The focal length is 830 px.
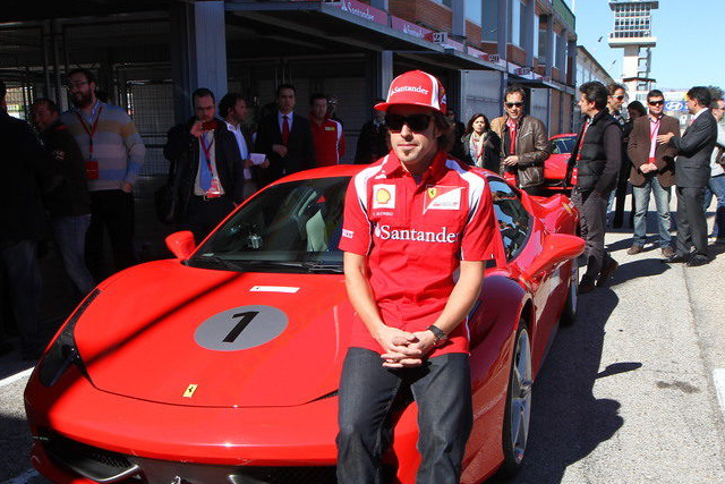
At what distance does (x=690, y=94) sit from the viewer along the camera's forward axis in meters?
8.61

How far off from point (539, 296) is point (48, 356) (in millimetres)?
2398

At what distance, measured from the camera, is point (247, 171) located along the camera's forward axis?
24.8ft

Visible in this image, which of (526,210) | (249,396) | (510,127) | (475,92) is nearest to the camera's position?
(249,396)

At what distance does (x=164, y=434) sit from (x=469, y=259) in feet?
3.85

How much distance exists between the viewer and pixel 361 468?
2.49 metres

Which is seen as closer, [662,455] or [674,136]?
[662,455]

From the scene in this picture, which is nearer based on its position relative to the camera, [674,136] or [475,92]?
[674,136]

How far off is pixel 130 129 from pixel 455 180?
4.63 metres

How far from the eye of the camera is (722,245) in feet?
34.3

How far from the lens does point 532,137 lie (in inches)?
325

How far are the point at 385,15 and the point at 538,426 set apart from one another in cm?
970

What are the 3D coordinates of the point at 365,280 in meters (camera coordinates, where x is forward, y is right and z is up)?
(2.82, 0.01, -0.13)

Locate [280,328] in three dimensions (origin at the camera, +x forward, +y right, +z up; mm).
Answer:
(3254, -324, -341)

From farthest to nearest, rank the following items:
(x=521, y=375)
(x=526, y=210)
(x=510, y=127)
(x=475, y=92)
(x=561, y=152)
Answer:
(x=475, y=92) → (x=561, y=152) → (x=510, y=127) → (x=526, y=210) → (x=521, y=375)

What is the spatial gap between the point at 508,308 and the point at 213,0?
7219 mm

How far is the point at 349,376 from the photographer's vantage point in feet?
8.69

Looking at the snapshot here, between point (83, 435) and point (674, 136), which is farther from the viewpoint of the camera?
point (674, 136)

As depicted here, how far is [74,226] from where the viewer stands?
614 centimetres

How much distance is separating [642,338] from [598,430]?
78.4 inches

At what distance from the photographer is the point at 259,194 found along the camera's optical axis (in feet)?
15.1

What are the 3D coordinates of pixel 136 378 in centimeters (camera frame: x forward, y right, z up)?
(308, -84, -51)

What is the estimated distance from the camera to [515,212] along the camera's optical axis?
191 inches
